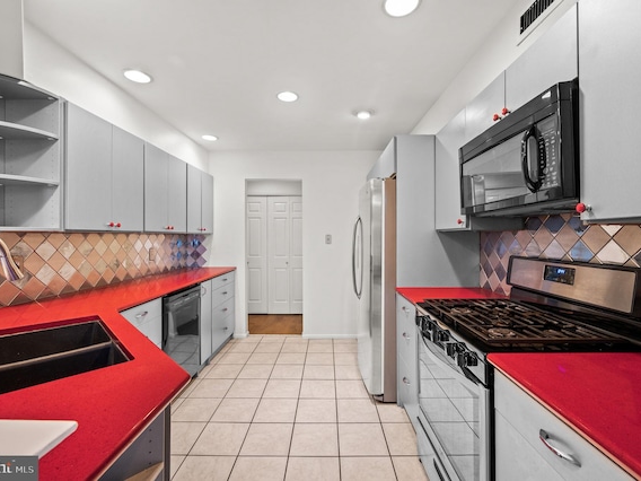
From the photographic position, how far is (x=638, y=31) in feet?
2.72

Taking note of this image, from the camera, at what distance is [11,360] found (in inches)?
52.1

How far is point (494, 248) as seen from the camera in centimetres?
219

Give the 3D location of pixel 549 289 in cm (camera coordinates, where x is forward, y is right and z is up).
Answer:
(155, 117, -25)

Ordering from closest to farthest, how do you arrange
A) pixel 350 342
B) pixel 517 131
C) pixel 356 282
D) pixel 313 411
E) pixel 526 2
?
1. pixel 517 131
2. pixel 526 2
3. pixel 313 411
4. pixel 356 282
5. pixel 350 342

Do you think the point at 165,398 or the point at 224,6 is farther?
the point at 224,6

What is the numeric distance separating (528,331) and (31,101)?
2.80m

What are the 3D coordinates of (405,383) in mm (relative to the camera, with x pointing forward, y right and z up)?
(2257, 633, -1060)

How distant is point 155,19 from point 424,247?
7.55 feet

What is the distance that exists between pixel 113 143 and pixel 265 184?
10.4ft

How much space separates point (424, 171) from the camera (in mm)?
2401

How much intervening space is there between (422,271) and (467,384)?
4.21 feet

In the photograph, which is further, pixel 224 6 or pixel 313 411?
pixel 313 411

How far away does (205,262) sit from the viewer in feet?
13.9

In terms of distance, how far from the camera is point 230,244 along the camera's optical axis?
166 inches

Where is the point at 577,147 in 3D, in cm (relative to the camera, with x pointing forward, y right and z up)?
(104, 88, 32)

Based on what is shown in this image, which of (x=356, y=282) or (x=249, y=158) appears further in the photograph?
(x=249, y=158)

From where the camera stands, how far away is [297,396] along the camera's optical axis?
2586mm

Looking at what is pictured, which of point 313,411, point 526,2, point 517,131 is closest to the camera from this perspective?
point 517,131

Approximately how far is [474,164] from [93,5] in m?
2.24

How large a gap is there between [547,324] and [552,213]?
1.92ft

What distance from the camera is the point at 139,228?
2.49 m

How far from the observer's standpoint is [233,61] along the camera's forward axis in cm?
214
